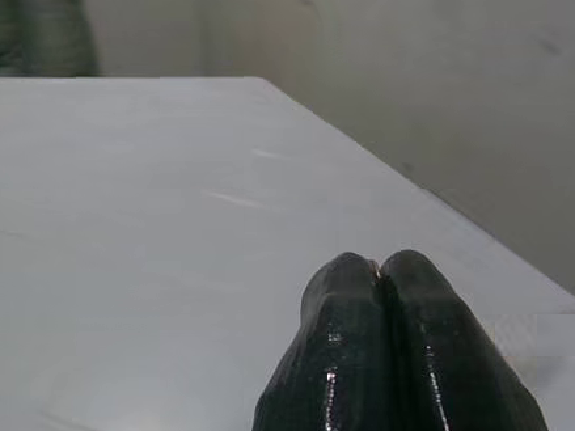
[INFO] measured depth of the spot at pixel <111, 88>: 92.5 cm
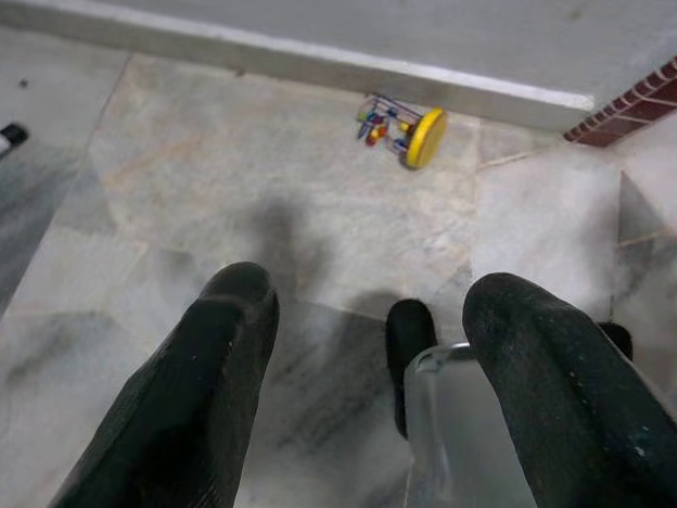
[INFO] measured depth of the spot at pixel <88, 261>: 66.9 cm
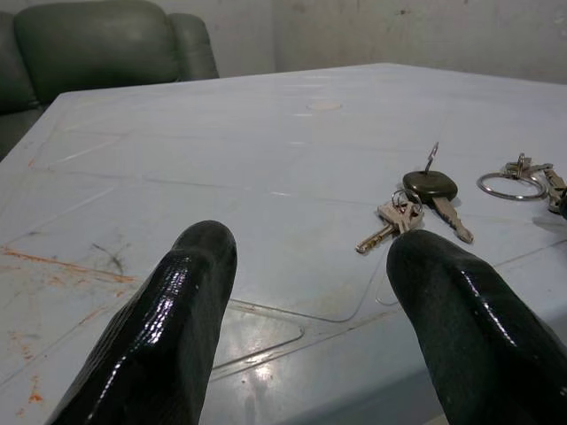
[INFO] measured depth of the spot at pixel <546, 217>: 22.8 cm
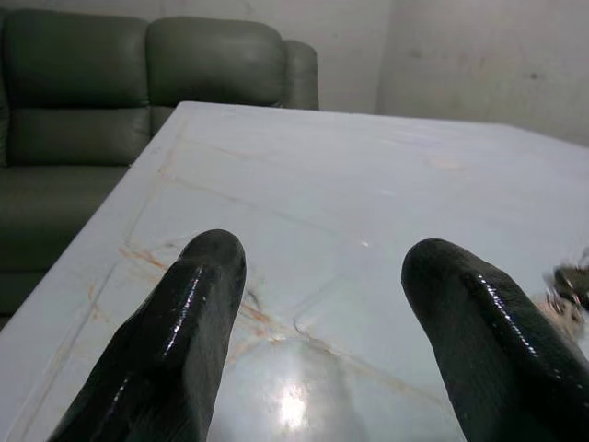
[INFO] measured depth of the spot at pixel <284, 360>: 17.3 cm
